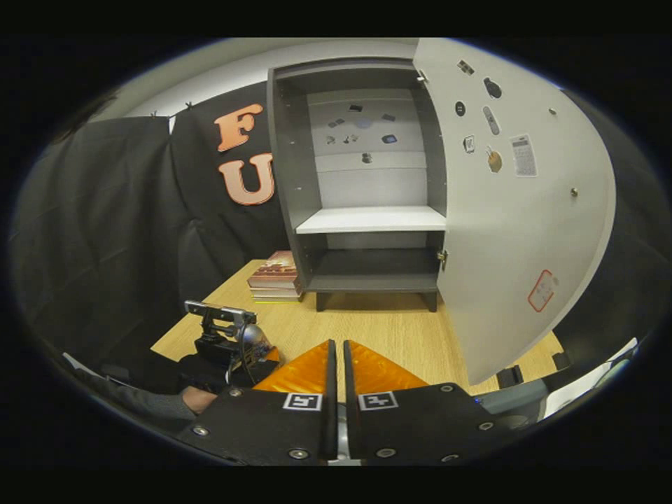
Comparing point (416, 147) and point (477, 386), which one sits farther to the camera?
point (416, 147)

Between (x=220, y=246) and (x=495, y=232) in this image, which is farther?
(x=220, y=246)

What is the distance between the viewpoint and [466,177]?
301mm

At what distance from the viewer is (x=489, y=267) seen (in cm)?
26.1

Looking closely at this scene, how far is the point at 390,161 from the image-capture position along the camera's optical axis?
69.8 cm

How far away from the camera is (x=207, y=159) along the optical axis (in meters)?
0.818

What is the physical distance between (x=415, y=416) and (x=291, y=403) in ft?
0.159

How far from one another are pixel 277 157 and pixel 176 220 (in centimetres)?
91.6

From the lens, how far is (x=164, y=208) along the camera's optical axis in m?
0.844

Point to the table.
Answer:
[375, 336]

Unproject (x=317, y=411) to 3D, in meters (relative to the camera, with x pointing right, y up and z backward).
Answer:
(-0.007, -0.066, -0.055)

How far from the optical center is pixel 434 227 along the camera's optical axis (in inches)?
19.42

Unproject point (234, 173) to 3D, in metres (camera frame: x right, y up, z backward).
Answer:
(-0.497, 0.453, -0.892)

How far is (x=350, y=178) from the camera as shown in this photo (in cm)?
75.1

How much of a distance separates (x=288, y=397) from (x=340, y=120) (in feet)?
2.820

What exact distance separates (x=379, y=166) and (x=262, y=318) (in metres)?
0.728

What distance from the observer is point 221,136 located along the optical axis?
0.768m

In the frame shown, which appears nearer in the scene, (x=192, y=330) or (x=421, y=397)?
(x=421, y=397)
